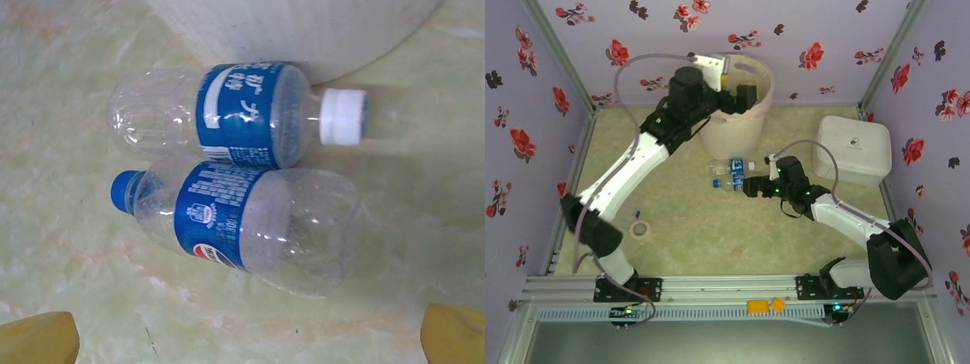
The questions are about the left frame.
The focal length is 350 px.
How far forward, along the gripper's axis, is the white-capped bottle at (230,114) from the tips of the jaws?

0.115 meters.

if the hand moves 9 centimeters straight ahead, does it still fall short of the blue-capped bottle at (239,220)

No.

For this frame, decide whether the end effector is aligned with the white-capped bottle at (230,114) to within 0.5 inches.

No.

